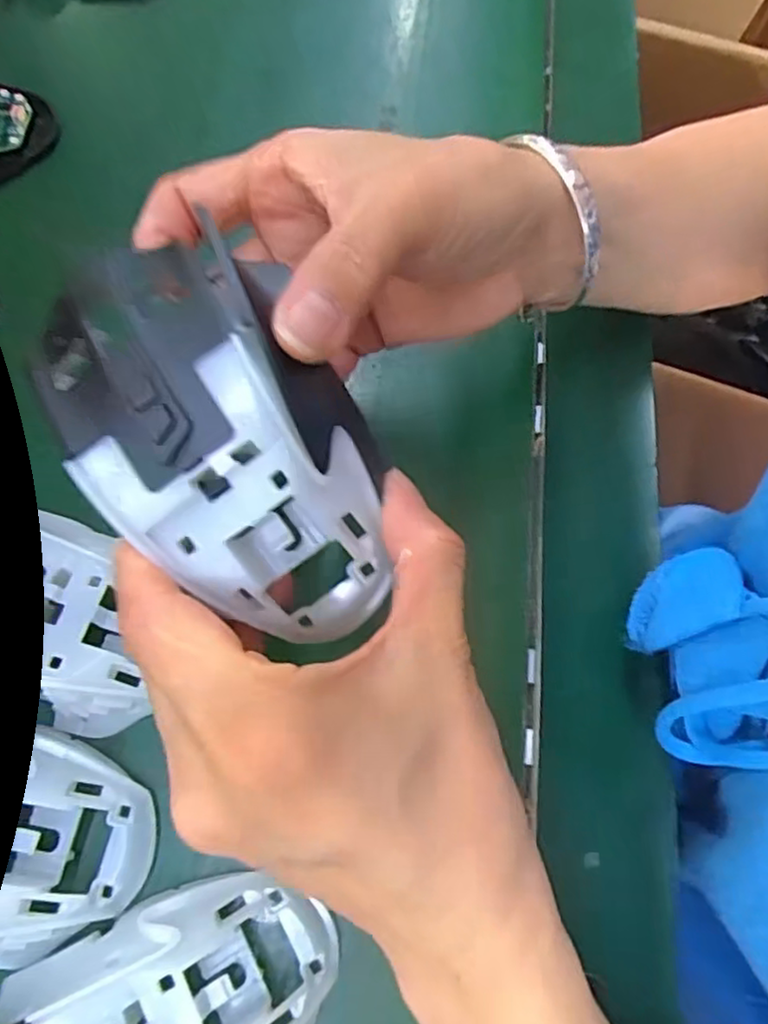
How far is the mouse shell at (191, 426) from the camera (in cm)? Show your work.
Endpoints: (82, 273), (366, 623)
Actual span ~ 11.6 cm
Span in the image = sqrt((366 - 82)**2 + (623 - 273)**2) = 451 px
Focal length ~ 670 px
Distance from the camera = focal length * actual span / span in the image = 670 * 11.6 / 451 = 17.2 cm
